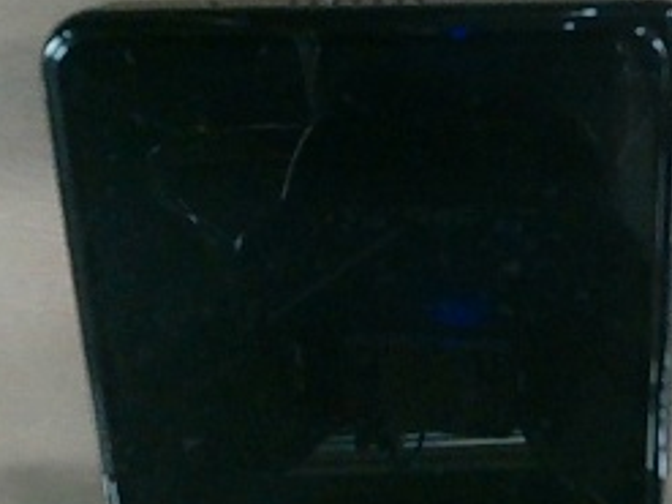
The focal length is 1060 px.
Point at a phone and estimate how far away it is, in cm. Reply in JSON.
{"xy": [371, 232], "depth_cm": 11.9}
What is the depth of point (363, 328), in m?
0.12
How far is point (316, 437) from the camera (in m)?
0.13
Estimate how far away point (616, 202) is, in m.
0.12
